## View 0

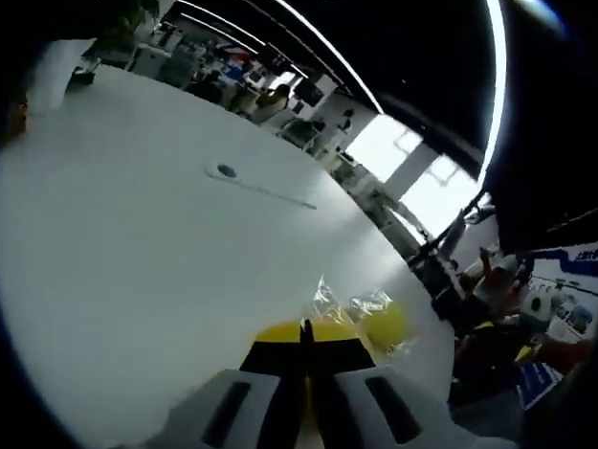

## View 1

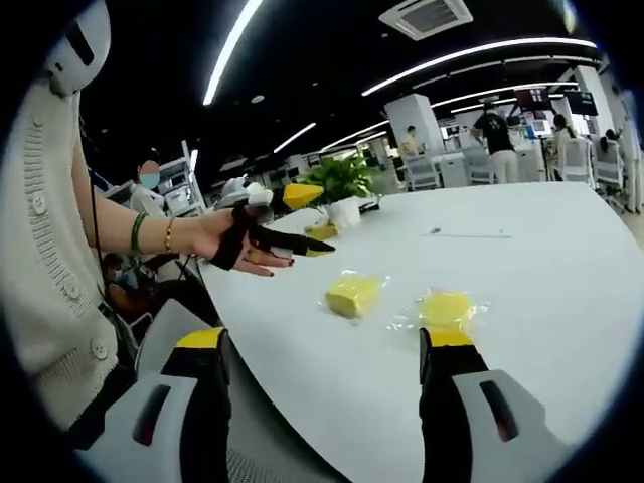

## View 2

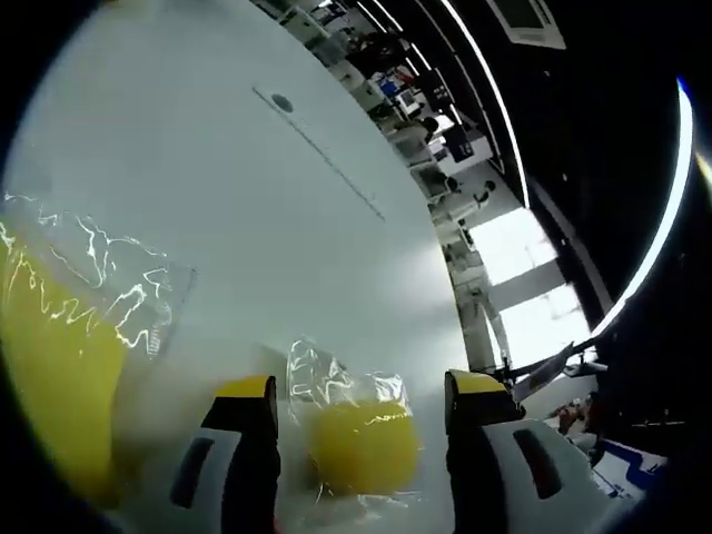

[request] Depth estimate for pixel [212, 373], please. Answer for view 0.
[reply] 0.11 meters.
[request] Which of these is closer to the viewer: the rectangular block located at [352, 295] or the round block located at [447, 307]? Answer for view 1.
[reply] The round block.
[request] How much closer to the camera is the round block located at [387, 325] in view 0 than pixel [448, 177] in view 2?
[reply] 2.45 meters.
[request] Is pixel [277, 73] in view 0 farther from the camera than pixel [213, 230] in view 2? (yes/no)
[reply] Yes.
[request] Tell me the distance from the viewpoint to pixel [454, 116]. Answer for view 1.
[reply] 4.85 meters.
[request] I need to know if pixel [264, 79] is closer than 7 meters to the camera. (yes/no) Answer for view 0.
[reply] Yes.
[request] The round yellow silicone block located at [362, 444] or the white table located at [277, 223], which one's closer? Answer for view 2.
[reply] The round yellow silicone block.
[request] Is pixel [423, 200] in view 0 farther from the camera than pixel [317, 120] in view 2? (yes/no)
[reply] Yes.
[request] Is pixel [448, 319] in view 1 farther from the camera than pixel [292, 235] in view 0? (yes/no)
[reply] No.
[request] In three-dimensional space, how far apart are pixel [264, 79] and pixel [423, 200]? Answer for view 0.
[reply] 4.15 meters.
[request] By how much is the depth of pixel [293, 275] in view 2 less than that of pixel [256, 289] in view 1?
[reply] 0.48 meters.
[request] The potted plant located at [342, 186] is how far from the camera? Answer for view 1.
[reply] 0.88 meters.
